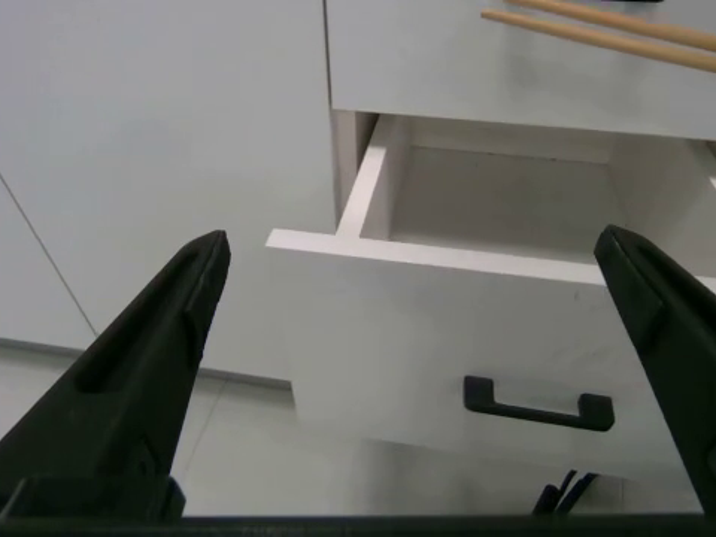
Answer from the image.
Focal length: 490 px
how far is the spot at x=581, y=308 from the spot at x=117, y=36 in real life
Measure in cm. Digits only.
42.2
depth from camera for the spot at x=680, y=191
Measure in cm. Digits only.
45.7
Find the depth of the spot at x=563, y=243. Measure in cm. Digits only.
55.4
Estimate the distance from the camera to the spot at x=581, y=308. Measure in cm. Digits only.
28.7
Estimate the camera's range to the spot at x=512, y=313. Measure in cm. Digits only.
30.1
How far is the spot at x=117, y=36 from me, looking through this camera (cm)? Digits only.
42.4
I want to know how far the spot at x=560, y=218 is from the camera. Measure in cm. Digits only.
58.3
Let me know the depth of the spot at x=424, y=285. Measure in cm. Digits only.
29.7
